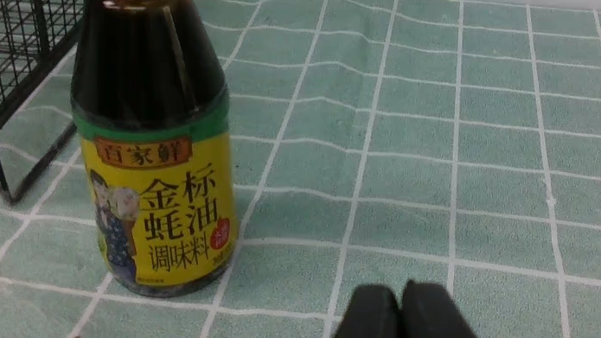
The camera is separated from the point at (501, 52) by 52.4 cm.
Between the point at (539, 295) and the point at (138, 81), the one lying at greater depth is the point at (539, 295).
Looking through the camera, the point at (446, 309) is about 10.4 cm away.
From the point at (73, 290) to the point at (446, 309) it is 27.7 cm.
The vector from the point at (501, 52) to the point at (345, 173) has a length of 17.6 cm.
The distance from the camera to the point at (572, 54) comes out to 51.9 cm.
